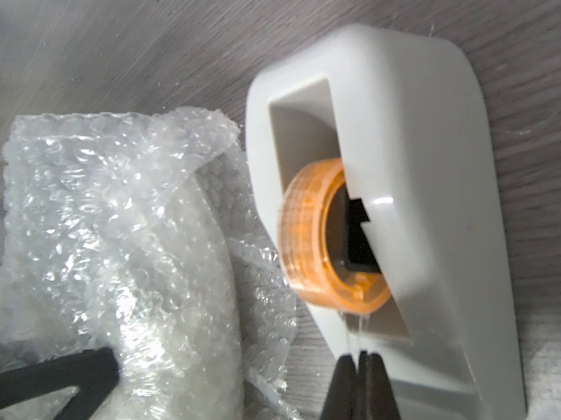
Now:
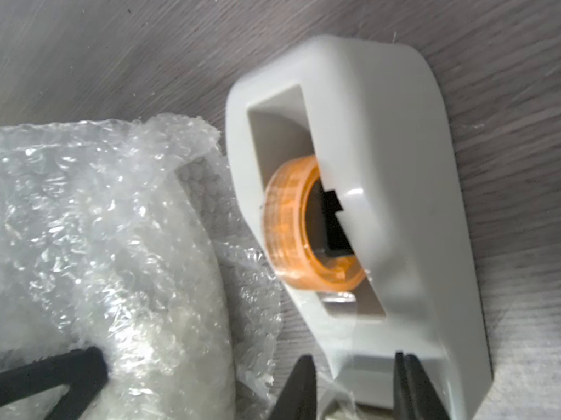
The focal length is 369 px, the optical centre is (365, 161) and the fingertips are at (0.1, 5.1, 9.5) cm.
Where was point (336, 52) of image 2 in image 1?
[368, 44]
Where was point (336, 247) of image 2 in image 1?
[357, 261]
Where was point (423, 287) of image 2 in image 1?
[454, 309]
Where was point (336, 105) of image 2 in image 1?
[366, 103]
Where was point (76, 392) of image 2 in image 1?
[86, 393]
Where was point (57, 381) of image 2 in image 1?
[67, 382]
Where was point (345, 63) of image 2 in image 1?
[377, 57]
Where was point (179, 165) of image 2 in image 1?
[199, 164]
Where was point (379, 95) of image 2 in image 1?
[415, 93]
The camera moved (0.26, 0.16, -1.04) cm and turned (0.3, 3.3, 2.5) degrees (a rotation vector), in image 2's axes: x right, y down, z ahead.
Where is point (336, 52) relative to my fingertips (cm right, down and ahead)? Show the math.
Match in image 1: (368, 44)
Lens distortion: small
With the camera's turn undone = (368, 44) rotated by (-0.3, -3.3, -2.5) degrees = (342, 46)
Shift in x = 342 - 336 = 6 px, too small to triangulate
Depth by eye ≈ 9.7 cm
Right of the camera ≈ -0.7 cm
Down from the camera ≈ -2.7 cm
Offset = (right, down, depth) - fingertips = (-0.7, -2.7, 9.7) - (0.1, 5.1, 9.5) = (-0.8, -7.8, 0.2) cm
Between the fingers? no
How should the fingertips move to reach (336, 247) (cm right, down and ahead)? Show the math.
Match in image 1: (357, 261)
Lens distortion: small
With the camera's turn undone = (357, 261) rotated by (-0.3, -3.3, -2.5) degrees = (340, 264)
Shift in y = 264 - 247 = 17 px
Pixels from centre = 264 - 161 = 103 px
Depth = (focal length * move down - pixels from centre * move ahead) / shift = (369 * 0.16 - 103 * (-1.04)) / 17 = (59.04 - (-107.12)) / 17 = 166.16 / 17 = 9.8 cm
Right of the camera ≈ -0.8 cm
Down from the camera ≈ 2.1 cm
Offset = (right, down, depth) - fingertips = (-0.8, 2.1, 9.8) - (0.1, 5.1, 9.5) = (-0.9, -3.0, 0.3) cm
Between the fingers? no
